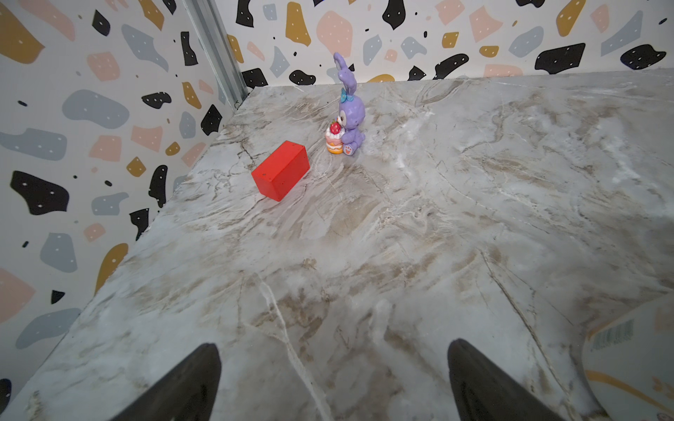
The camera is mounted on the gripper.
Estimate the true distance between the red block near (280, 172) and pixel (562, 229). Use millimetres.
244 mm.
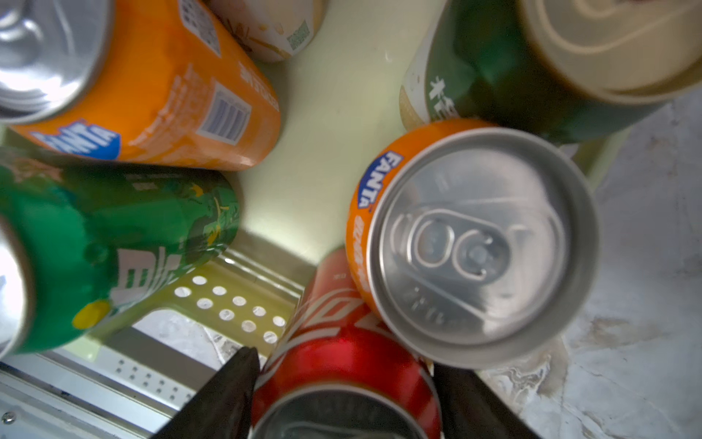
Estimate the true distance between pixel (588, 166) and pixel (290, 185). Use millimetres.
152 mm.
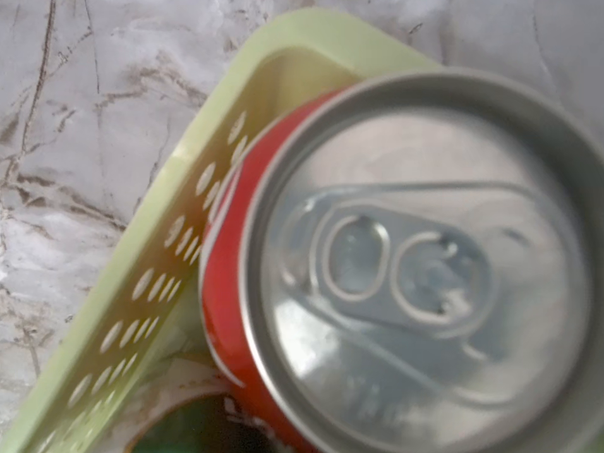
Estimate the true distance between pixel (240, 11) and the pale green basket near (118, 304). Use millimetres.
141 mm.
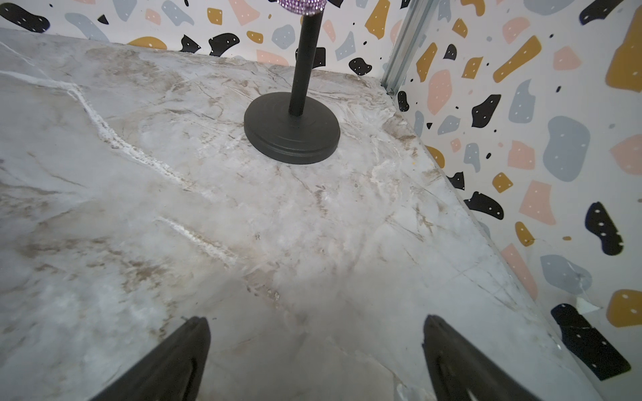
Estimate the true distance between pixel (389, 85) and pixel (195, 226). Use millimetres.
413 mm.
